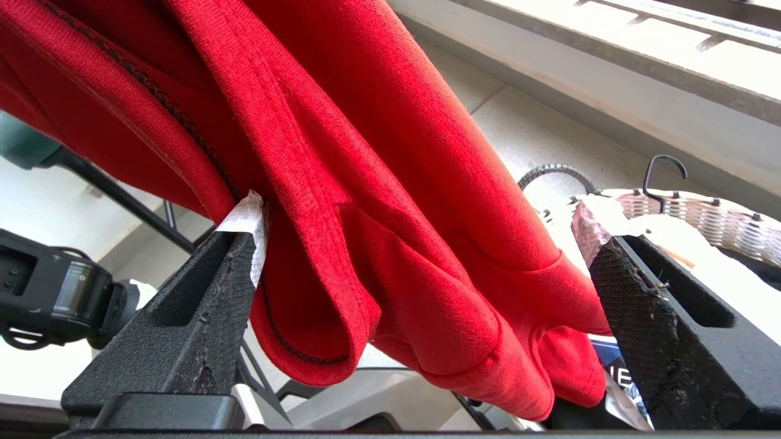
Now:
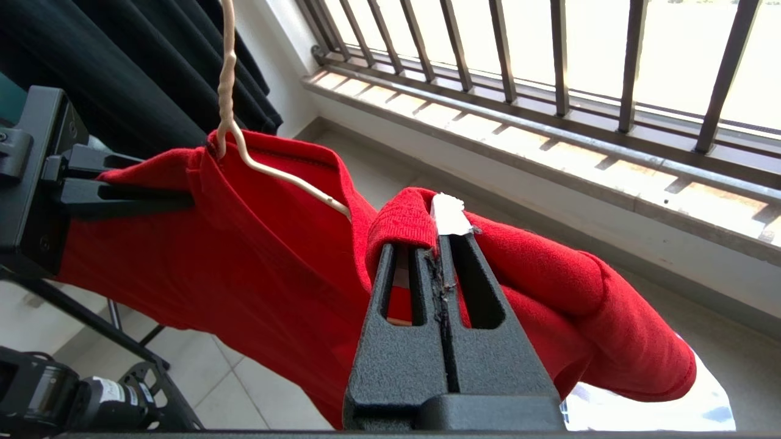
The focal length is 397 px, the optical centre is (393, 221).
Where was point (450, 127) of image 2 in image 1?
[561, 18]
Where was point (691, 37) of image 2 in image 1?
out of view
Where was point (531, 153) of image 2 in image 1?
[676, 56]
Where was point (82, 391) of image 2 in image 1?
[117, 293]
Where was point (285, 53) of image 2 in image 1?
out of view
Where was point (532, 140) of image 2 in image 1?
[681, 37]
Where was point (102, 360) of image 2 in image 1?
[159, 257]
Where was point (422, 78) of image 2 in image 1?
out of view
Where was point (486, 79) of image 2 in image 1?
out of view
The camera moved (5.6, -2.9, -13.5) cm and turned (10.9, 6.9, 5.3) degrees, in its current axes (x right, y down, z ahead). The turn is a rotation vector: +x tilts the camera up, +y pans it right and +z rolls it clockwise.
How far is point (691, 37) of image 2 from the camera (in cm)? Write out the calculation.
Same point in image 1: out of view, so can't triangulate
Depth by eye ≈ 58.5 cm
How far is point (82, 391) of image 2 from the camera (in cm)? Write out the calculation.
Same point in image 1: (117, 293)
Lens distortion: small
Corrected for the turn = (117, 293) rotated by (-10.9, -6.9, -5.3) degrees = (30, 420)
Disparity in x = 30 - 82 = -52 px
Pixels from centre = 30 - 393 = -363 px
Depth = (focal length * move right - pixels from centre * move ahead) / disparity = (397 * 5.6 - (-363) * (-13.5)) / (-52) = (2223.2 - 4900.5) / (-52) = -2677.3 / (-52) = 51.5 cm
